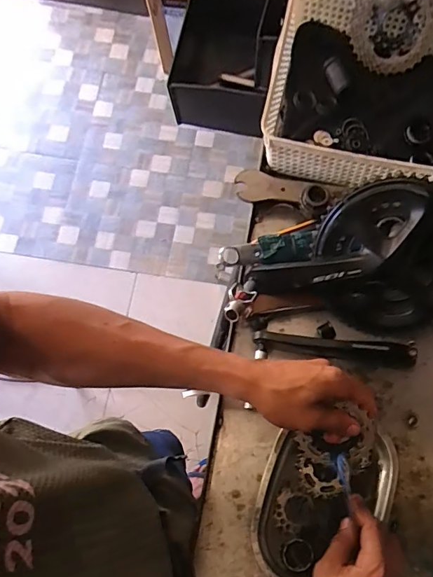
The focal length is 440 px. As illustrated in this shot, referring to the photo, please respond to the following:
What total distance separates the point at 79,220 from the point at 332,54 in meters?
1.192

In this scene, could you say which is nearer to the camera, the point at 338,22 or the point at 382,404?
the point at 382,404

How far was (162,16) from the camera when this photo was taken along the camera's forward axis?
1749mm

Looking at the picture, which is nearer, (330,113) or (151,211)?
(330,113)

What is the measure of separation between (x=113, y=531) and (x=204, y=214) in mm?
1409

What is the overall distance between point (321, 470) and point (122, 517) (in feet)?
0.816

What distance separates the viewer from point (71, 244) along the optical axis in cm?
168.0

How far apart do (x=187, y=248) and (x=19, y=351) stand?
4.144 feet

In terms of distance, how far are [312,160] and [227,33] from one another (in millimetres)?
758

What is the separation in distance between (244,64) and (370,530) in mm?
1147

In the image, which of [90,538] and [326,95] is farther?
[326,95]

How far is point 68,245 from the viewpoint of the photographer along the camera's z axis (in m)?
1.679

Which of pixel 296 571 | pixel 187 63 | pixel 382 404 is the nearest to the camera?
pixel 296 571

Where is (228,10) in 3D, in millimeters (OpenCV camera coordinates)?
(45, -644, 1236)

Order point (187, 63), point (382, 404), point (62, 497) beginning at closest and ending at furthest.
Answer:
point (62, 497)
point (382, 404)
point (187, 63)

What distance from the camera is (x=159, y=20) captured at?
177.7 centimetres

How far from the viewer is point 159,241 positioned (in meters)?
1.667

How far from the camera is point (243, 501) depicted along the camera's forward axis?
0.501 meters

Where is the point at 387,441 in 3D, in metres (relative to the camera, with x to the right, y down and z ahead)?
(0.208, 0.187, 0.488)

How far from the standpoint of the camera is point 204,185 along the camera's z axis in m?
1.735

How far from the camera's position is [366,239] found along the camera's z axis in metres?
0.527

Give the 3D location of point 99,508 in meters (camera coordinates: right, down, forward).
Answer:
(-0.096, 0.180, 0.343)

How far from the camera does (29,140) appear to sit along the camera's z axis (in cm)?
186.9
